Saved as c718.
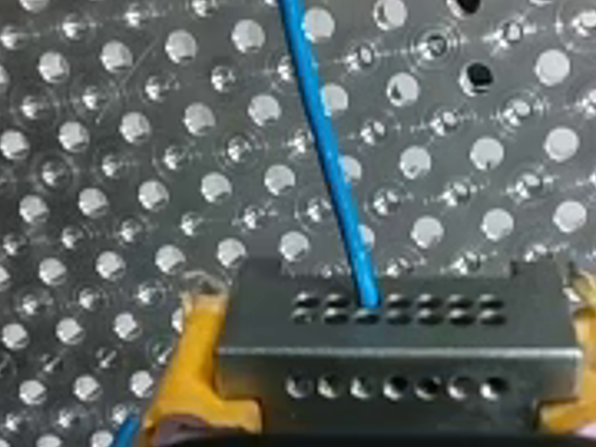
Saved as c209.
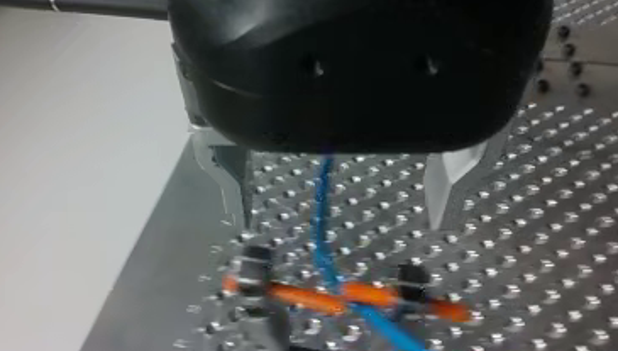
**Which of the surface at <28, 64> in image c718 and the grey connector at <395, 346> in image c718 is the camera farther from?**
the surface at <28, 64> in image c718

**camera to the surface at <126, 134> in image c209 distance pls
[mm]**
1466 mm

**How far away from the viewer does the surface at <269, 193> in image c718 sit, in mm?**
313 mm

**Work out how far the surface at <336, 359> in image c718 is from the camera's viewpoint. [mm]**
118 mm

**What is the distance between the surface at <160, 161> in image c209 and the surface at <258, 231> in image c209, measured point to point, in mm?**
1140 mm

